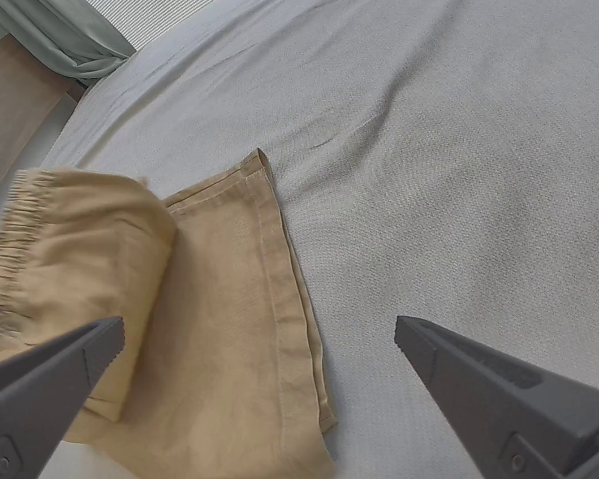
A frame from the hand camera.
Tell me the distance between the camera and the surface at column 344, row 411. Answer in centimeters. Answer in JSON.
Answer:
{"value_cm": 16.5}
Less than 7 centimetres from the camera: is that where the surface at column 433, row 293 is? Answer in JSON.
Answer:
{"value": false}
Depth of the surface at column 190, row 320 from the viewer (centimeters)? Answer in JSON.
Answer:
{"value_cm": 24.0}
What's the z-distance of the surface at column 203, row 77 from the camera (centimeters)? Answer in JSON.
Answer:
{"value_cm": 45.3}
Where along the depth axis is the surface at column 426, row 104, counting from the camera (centimeters)? Answer in JSON.
Answer:
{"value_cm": 22.1}
Quick one: depth of the surface at column 193, row 269 (centimeters)? Answer in JSON.
Answer:
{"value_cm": 26.2}
Is the surface at column 400, row 367 less than 26 centimetres from the camera? Answer in JSON.
Answer:
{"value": true}
